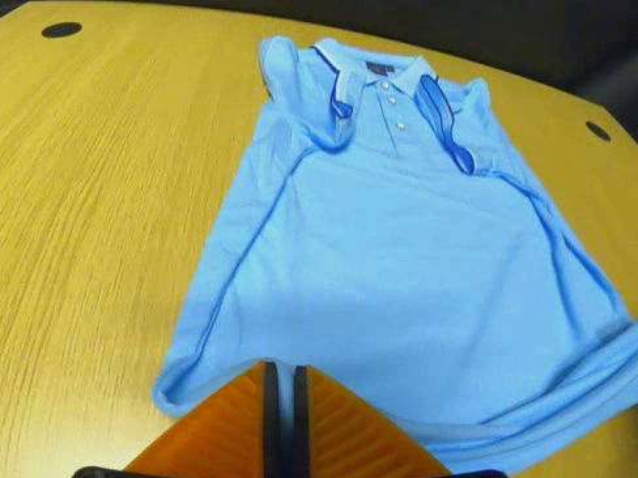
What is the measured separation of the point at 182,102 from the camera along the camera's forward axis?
1.131 ft

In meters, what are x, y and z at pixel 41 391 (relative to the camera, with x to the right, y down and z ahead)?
(-0.140, 0.093, 0.167)

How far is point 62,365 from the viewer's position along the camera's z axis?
0.18 metres

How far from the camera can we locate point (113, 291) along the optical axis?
218 millimetres

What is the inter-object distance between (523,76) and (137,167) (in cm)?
67.3

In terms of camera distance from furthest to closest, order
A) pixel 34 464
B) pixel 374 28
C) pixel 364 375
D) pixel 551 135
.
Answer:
pixel 374 28, pixel 551 135, pixel 364 375, pixel 34 464

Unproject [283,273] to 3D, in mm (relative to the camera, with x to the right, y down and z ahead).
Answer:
(-22, 24, 254)

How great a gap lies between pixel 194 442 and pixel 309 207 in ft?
0.72

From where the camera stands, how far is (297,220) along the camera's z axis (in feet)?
0.93

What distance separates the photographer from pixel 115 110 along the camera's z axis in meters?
0.32

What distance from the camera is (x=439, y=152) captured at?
0.38m

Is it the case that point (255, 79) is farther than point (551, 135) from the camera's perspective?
No

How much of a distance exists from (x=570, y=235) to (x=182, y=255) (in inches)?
12.66

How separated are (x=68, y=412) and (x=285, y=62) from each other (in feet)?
1.32

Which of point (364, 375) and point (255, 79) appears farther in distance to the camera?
point (255, 79)

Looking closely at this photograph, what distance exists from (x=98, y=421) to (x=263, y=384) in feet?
0.35

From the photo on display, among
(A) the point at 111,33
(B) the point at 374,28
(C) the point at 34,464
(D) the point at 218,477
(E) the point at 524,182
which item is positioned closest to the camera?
(D) the point at 218,477

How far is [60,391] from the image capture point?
0.17 m

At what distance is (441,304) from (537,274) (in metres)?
0.10

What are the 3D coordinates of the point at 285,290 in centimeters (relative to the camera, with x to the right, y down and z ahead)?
(-2.0, 3.5, 24.6)

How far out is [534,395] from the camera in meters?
0.23

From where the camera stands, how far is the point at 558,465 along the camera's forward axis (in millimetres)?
197

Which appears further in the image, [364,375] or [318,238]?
[318,238]
